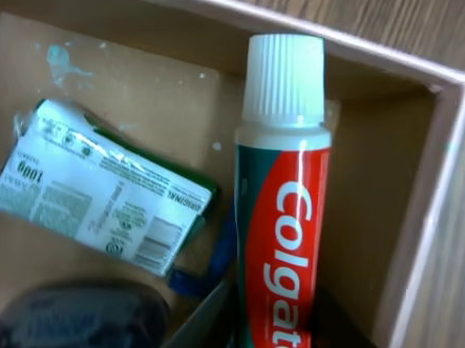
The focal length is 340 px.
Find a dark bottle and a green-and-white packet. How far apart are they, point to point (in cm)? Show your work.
Dark bottle: at (51, 323), depth ≈ 14.4 cm
Green-and-white packet: at (99, 192), depth ≈ 15.4 cm
Gap in the image plane ≈ 5.8 cm
Depth gap = 15.4 − 14.4 = 1.0 cm
Total distance = √(gap in the image plane² + depth gap²) = √(5.8² + 1.0²) = 5.9 cm
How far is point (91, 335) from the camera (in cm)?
14.1
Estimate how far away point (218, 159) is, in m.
0.190
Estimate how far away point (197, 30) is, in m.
0.115
